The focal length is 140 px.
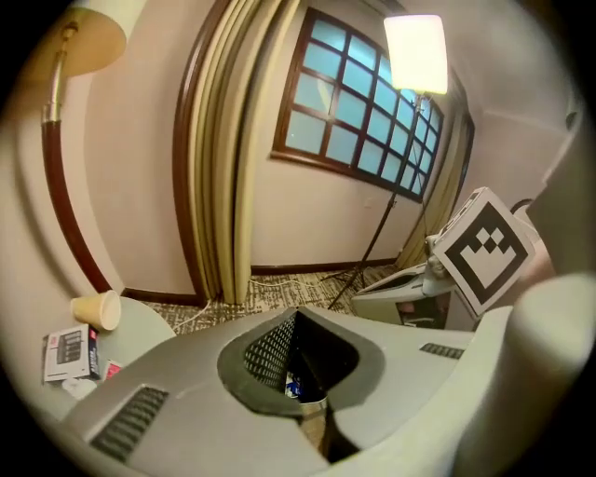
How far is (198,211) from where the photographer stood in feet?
1.866

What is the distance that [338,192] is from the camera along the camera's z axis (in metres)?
0.978

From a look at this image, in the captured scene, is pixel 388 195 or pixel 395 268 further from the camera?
pixel 395 268

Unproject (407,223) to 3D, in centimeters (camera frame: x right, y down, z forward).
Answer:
(137.1, -14.9, 142.9)

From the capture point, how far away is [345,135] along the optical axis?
797 millimetres

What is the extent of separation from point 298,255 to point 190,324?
0.922 meters

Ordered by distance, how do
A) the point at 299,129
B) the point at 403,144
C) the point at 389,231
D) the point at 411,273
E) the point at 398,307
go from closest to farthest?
the point at 398,307 → the point at 411,273 → the point at 299,129 → the point at 403,144 → the point at 389,231

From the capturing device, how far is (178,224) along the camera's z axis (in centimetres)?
51.2

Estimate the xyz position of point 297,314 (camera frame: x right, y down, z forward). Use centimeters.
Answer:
(0.3, 6.1, 10.0)

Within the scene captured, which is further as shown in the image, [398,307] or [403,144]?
[403,144]

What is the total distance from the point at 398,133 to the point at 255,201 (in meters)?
1.277

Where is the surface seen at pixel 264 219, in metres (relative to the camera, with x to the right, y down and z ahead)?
(-0.198, -0.107, 0.924)

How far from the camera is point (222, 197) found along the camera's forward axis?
1.755 ft

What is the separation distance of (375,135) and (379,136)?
1.59 inches

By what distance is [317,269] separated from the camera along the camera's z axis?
4.297 ft

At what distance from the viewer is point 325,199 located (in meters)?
0.980

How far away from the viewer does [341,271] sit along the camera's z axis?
1.410 m

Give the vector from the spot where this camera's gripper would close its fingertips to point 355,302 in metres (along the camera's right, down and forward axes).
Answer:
(0.069, 0.031, 0.049)

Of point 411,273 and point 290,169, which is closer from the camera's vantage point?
point 411,273

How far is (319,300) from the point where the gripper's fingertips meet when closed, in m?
1.066

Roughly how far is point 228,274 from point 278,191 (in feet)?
1.896

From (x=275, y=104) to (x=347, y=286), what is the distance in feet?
3.770

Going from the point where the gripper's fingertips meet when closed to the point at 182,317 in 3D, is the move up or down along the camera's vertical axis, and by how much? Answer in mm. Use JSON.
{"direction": "down", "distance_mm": 456}

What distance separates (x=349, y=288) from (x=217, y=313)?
110.4cm

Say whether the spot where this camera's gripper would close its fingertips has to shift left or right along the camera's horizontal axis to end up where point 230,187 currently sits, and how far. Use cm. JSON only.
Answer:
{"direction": "left", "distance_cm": 26.5}

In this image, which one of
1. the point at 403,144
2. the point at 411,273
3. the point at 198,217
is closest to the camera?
the point at 411,273

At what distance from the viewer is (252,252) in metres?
1.033
